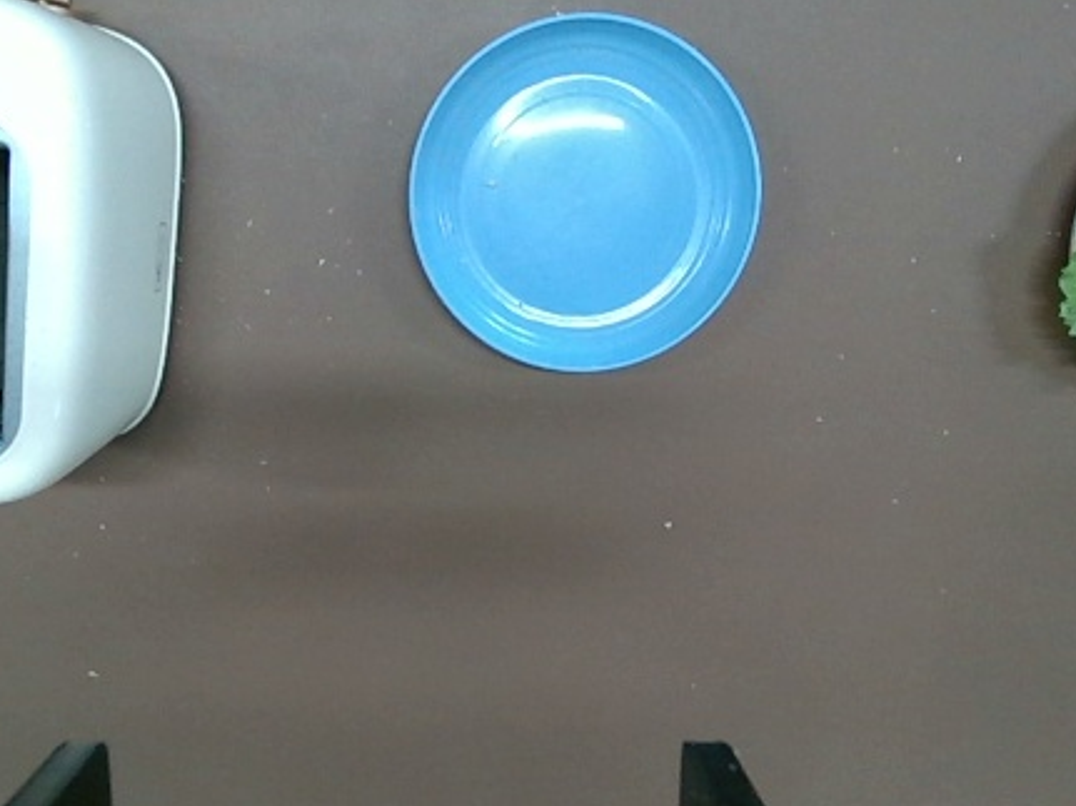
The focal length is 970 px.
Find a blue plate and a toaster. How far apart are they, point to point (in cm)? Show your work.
Blue plate: pixel (587, 173), depth ≈ 55.6 cm
Toaster: pixel (33, 123), depth ≈ 39.1 cm
Difference across the image ≈ 24.8 cm
Depth difference = 55.6 - 39.1 = 16.5 cm
Distance = √(difference across the image² + depth difference²) = √(24.8² + 16.5²) = 29.8 cm
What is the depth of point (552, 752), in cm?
64.6
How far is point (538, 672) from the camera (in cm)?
63.3
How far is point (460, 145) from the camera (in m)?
0.55
